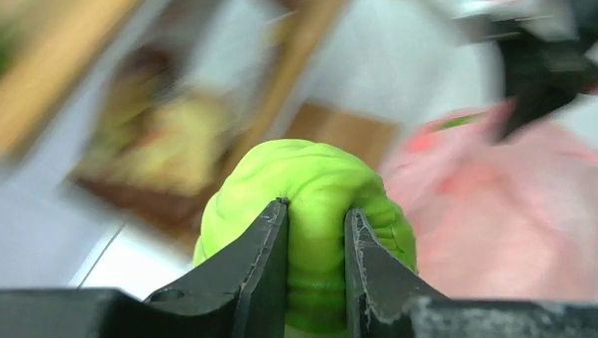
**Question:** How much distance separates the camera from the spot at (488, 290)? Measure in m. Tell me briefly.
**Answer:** About 0.482 meters from the camera.

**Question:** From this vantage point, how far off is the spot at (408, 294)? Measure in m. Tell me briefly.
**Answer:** Estimated at 0.071 meters.

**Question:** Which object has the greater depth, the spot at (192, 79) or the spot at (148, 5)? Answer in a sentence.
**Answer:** The more distant is the spot at (192, 79).

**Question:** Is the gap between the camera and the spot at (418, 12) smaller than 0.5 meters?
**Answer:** No.

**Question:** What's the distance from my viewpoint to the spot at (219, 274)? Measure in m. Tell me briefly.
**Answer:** Looks like 0.088 meters.

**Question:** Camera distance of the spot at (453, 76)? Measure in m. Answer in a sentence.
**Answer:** The depth is 0.628 meters.

